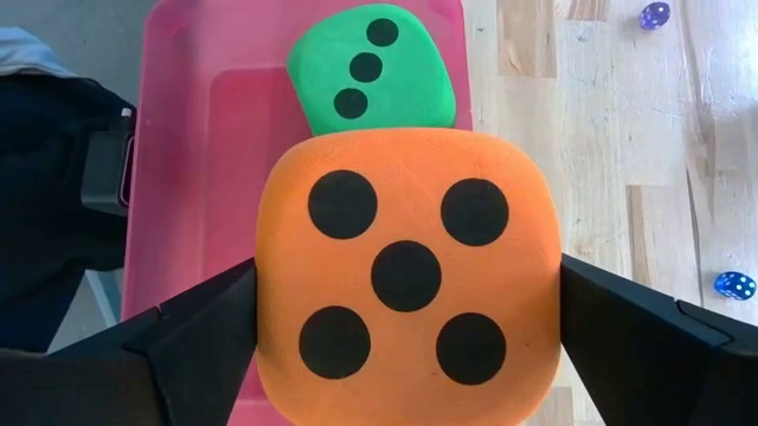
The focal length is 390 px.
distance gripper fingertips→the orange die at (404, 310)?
0.6 inches
